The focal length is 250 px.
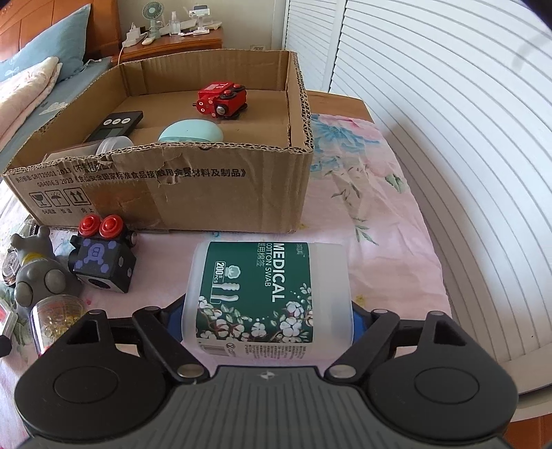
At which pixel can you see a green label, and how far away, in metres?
(267, 293), 0.112 metres

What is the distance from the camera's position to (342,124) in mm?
290

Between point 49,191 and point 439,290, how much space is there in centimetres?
31.2

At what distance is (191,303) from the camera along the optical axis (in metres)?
0.109

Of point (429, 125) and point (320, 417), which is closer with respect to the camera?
point (320, 417)

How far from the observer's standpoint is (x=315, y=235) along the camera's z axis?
0.191m

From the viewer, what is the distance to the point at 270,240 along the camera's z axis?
187 millimetres

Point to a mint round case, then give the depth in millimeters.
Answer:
(189,132), 201 millimeters

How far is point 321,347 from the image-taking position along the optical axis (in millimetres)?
98

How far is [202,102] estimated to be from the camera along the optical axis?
0.812ft

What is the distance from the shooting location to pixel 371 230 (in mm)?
195

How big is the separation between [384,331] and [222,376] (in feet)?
0.171

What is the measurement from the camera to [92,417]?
34 millimetres

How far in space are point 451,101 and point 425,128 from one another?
0.072m

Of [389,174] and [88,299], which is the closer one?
[88,299]

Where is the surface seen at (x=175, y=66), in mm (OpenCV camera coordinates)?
(-127, -235, 282)

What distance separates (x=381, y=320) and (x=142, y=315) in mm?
87

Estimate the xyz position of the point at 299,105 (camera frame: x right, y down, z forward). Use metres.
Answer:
(0.024, -0.097, 0.172)

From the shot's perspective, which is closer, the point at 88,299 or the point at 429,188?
the point at 88,299

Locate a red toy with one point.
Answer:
(223, 100)

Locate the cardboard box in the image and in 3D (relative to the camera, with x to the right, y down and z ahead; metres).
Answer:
(207,186), at (-0.036, -0.029, 0.147)
